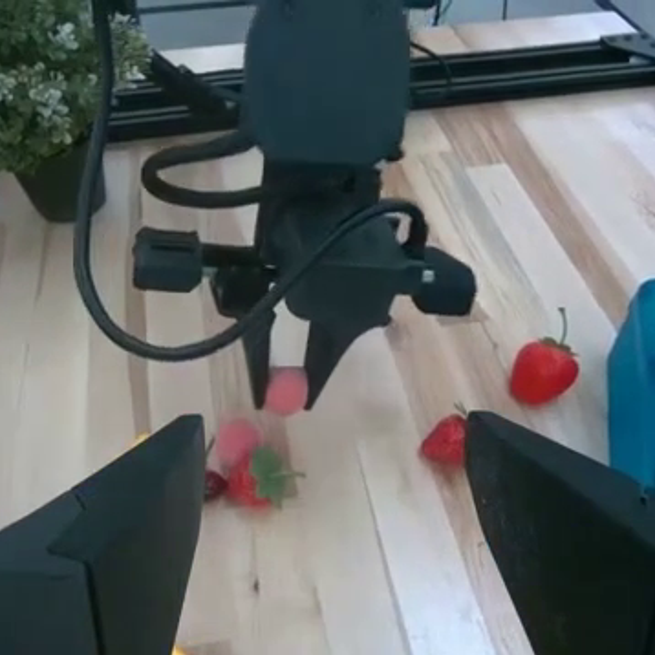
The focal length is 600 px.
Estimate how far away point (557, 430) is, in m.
0.40
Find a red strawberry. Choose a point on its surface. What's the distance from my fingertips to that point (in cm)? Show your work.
Where the fingertips would meet: at (337, 434), depth ≈ 10.9 cm
Red strawberry: at (544, 374), depth ≈ 39.4 cm
Forward = object depth - fingertip depth = 39.4 - 10.9 = 28.5 cm
Right of the fingertips ≈ 16.5 cm
Down from the fingertips ≈ 0.9 cm
Straight-line distance = sqrt(forward^2 + right^2 + down^2) = sqrt(28.5^2 + 16.5^2 + 0.9^2) = 32.9 cm
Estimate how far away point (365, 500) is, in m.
0.37
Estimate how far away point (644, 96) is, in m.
0.65
